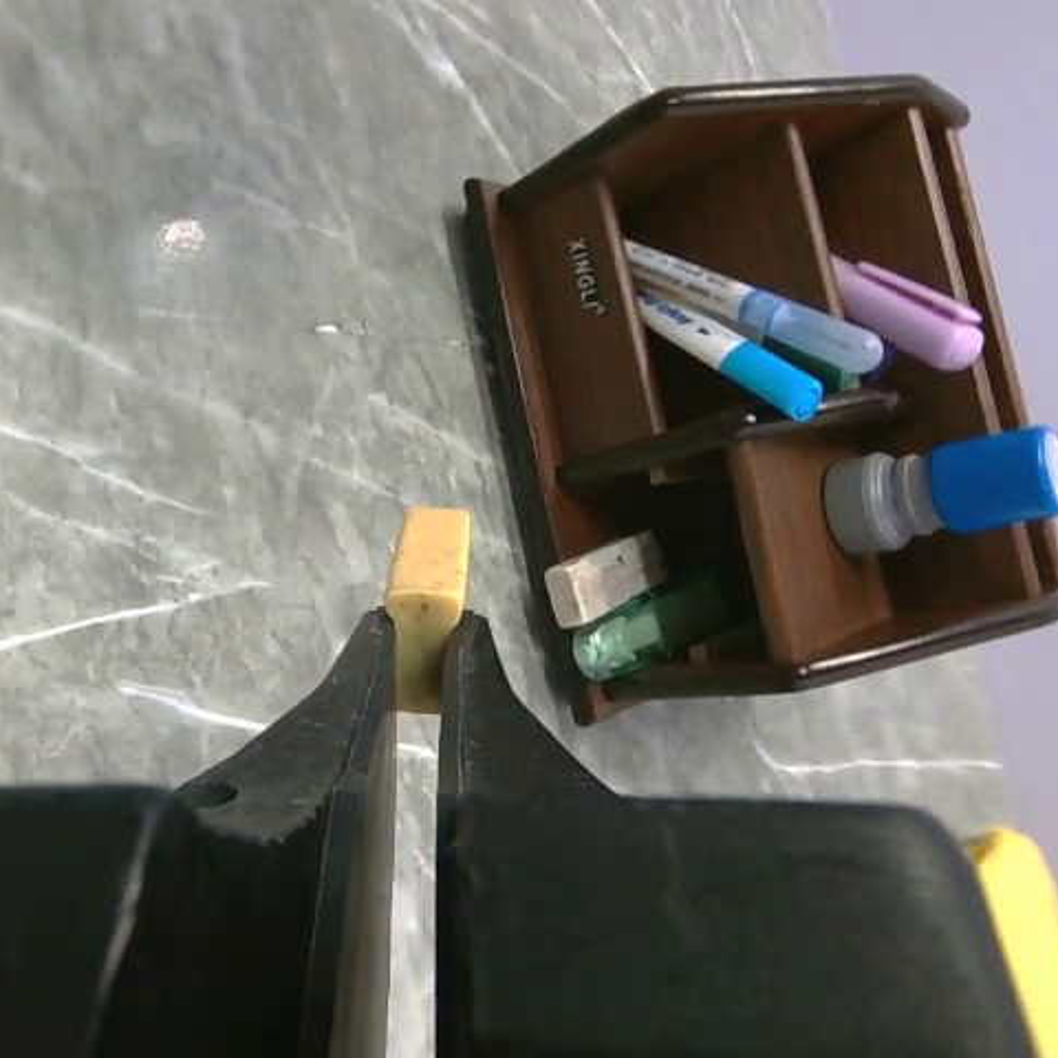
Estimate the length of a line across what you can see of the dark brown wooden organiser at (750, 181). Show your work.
Actual size: about 18.4 cm
Edges: (681, 88), (834, 679)
Size in the image = sqrt((834 - 681)^2 + (679 - 88)^2) = 610 px
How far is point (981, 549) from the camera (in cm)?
28.9
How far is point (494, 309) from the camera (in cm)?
30.9
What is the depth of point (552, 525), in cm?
30.2
